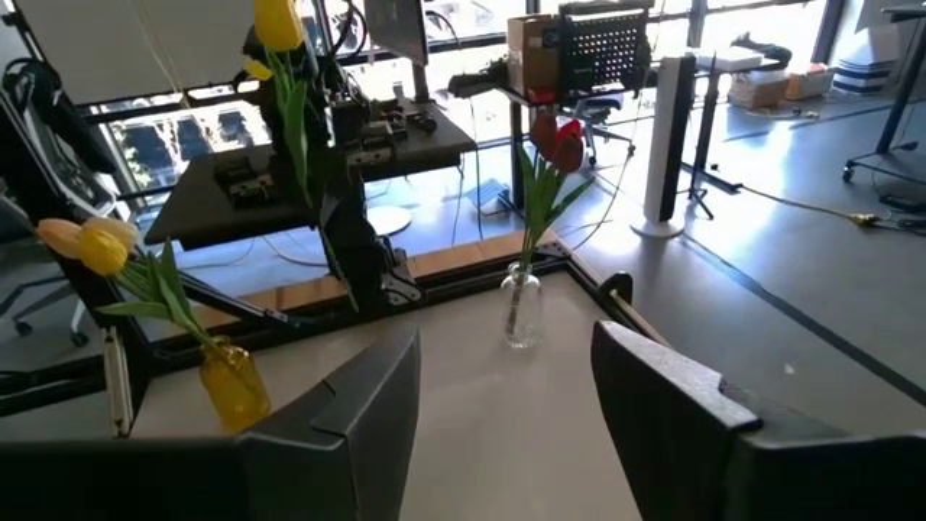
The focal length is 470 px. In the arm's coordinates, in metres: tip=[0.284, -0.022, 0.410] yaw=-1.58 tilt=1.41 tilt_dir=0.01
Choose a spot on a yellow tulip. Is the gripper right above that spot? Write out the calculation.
Yellow tulip: pixel (278, 26)
Where the gripper would land: below the image
Gap right in the image ≈ -0.147 m
Gap up in the image ≈ 0.291 m
Image right, in the arm's axes = (cos(yaw), sin(yaw)) = (cos(-1.58), sin(-1.58)) = (-0.009, -1.000)
Image up, in the arm's axes = (-sin(yaw), cos(yaw)) = (1.000, -0.009)
Move = gap right × image right + gap up × image up = -0.147 × (-0.009, -1.000) + 0.291 × (1.000, -0.009) = (0.292, 0.144) m
New position = tip + move = (0.284, -0.022) + (0.292, 0.144) = (0.576, 0.122) m
Distance to move = √(0.292² + 0.144²) = 0.326 m
Lined up (within 0.02 m)? 0.326 ≥ 0.02, so no
